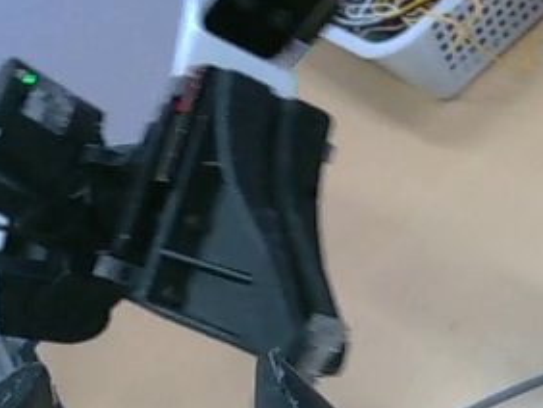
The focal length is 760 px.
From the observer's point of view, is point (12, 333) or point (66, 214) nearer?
point (66, 214)

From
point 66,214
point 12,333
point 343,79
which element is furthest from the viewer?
point 343,79

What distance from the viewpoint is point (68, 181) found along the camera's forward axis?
358 mm

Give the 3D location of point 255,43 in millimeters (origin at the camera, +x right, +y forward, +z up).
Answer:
(-8, 330, 67)

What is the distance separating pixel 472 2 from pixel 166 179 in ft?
1.226

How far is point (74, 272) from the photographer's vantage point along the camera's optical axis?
387 millimetres

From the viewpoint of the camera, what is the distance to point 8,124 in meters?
0.340

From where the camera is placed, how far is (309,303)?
261mm

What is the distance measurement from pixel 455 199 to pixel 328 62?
0.282m

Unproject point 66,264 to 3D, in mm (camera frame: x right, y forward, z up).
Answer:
(-107, 387, -31)

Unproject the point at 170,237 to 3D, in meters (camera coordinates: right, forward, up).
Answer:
(-0.040, 0.296, -0.013)

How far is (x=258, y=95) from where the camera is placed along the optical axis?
11.98 inches

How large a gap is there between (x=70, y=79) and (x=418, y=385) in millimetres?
501

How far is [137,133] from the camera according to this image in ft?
2.846

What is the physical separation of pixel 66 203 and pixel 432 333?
0.951 feet

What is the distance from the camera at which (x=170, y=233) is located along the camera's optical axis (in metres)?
0.296

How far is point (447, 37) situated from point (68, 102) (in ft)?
1.148

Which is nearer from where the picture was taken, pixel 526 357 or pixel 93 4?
pixel 526 357

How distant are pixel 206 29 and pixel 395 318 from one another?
31.3 centimetres

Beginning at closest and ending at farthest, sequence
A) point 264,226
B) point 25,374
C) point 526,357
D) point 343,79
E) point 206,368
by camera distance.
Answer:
point 25,374, point 264,226, point 526,357, point 206,368, point 343,79

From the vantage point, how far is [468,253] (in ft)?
1.865

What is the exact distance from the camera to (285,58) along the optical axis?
1.109ft
